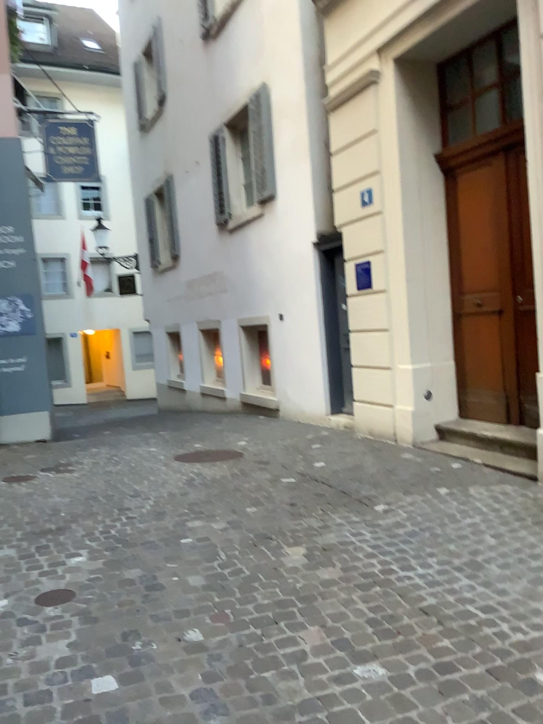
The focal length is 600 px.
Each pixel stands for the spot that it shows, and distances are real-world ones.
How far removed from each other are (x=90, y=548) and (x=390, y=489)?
7.06 ft

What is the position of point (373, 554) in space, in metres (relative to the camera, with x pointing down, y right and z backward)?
(1.09, 0.56, -3.27)

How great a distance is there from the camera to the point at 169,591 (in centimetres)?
286

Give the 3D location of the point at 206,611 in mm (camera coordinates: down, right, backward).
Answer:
(1134, -282, -2660)

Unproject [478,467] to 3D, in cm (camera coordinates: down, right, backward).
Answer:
(90, 166, -481)

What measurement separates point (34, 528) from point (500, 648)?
2.74 m

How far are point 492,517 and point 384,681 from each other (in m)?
1.91

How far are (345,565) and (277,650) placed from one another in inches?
34.2

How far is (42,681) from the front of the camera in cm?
216

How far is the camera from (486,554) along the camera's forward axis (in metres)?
3.23

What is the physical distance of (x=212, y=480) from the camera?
4879 mm

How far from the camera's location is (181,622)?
2.56 meters

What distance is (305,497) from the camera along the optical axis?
432 centimetres

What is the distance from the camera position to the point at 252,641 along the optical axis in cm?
240

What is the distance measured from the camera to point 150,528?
3.72 meters

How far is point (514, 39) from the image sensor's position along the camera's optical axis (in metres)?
4.25
